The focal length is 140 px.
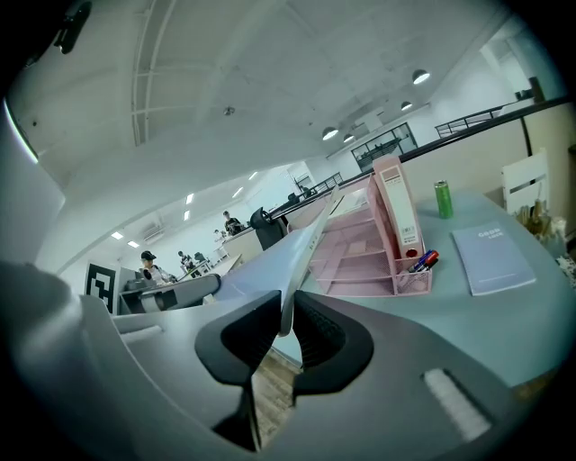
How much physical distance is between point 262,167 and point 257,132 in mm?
1070

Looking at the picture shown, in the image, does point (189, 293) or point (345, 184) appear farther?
point (345, 184)

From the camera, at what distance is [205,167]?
2.335m

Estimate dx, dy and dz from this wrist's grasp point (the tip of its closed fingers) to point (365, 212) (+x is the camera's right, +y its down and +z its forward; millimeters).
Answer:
(188, -83, 188)

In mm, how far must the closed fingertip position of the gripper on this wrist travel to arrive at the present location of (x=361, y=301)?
354

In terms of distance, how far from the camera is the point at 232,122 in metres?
2.757

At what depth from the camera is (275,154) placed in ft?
12.502

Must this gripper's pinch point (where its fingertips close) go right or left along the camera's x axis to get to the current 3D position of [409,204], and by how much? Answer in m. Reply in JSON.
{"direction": "right", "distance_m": 0.264}

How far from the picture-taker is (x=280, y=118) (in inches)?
136.37

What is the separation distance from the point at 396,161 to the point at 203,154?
3139 mm

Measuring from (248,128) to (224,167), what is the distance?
1444 millimetres

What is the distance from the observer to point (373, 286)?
34.8 cm

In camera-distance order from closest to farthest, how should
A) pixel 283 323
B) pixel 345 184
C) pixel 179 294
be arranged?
pixel 283 323 → pixel 179 294 → pixel 345 184

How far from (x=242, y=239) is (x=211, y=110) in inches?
107.98

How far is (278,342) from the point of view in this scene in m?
0.344

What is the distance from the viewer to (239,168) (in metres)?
2.915

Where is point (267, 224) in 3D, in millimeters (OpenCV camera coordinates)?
(-182, -2, 1132)

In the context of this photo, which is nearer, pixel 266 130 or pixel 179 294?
pixel 179 294

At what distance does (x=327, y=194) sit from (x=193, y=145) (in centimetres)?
286.6

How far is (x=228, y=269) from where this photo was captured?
143.5 centimetres

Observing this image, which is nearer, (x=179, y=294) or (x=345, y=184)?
(x=179, y=294)

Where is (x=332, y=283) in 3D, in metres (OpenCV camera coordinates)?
(0.161, 0.217, 0.469)

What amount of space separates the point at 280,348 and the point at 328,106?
5634mm

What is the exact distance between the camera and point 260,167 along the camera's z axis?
3.358m

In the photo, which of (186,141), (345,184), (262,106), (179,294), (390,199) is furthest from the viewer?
(262,106)

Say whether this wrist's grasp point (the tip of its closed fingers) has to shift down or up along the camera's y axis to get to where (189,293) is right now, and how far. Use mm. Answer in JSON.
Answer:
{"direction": "down", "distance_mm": 30}

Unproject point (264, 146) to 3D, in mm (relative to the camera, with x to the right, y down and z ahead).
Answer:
(-708, -2212, 3482)
